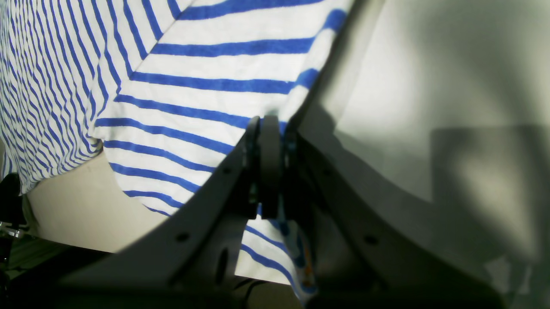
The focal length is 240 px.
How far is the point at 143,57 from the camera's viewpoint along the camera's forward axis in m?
0.15

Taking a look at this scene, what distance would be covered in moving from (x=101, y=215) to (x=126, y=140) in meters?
0.14

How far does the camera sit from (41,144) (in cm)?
30.0

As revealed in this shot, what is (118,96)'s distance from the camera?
0.18 m

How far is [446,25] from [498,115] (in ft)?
0.11

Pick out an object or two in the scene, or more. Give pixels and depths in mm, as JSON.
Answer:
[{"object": "T-shirt", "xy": [207, 89], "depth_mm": 132}, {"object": "table", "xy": [430, 86], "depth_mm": 81}]

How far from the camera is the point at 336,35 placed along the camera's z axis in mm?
90

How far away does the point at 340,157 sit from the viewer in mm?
106

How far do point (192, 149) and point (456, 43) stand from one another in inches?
5.53

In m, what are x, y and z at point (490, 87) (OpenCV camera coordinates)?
(0.068, -0.021, 0.073)

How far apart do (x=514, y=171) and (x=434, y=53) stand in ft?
0.16

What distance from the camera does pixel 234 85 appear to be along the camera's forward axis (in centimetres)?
12.2

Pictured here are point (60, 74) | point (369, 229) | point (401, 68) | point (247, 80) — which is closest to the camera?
point (369, 229)

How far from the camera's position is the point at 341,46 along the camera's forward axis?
0.09m

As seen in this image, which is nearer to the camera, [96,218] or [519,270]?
[519,270]

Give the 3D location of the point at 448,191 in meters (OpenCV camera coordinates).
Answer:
(0.066, 0.014, 0.089)

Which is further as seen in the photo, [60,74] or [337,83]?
[60,74]

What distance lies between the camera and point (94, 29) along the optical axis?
0.17 m
